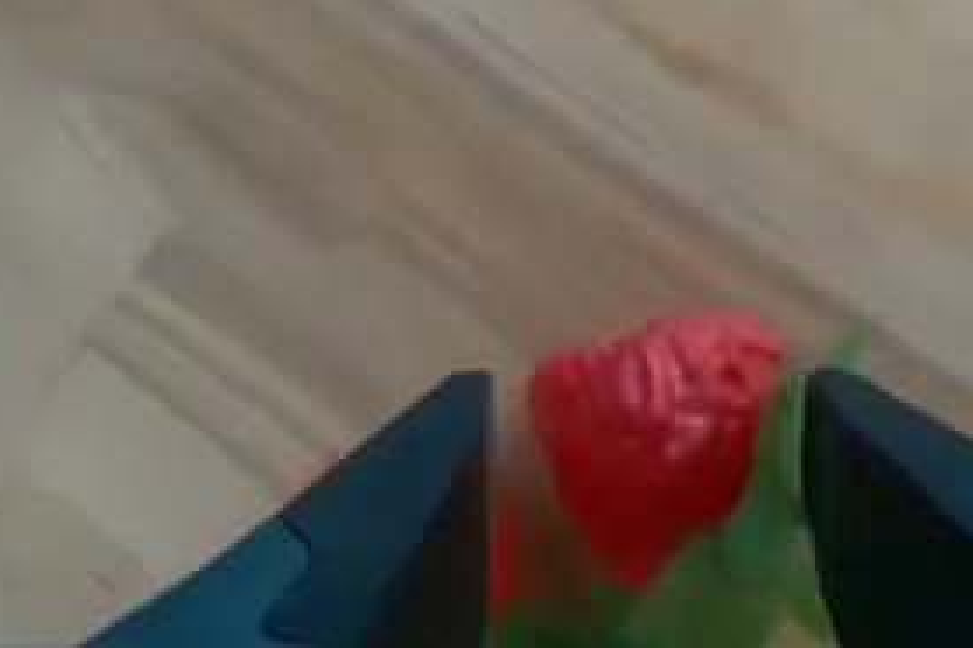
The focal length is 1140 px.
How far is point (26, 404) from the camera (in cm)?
14.9
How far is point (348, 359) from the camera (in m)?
0.15
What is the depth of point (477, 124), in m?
0.15
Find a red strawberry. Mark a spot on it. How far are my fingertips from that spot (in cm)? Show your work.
Where the fingertips would meet: pixel (664, 421), depth: about 10.9 cm
Red strawberry: pixel (649, 401), depth: about 12.4 cm
Ahead = object depth - fingertip depth = 12.4 - 10.9 = 1.5 cm
Right of the fingertips: about 0.0 cm
Down from the fingertips: about 0.0 cm
Total distance = sqrt(ahead^2 + right^2 + down^2) = sqrt(1.5^2 + 0.0^2 + 0.0^2) = 1.5 cm
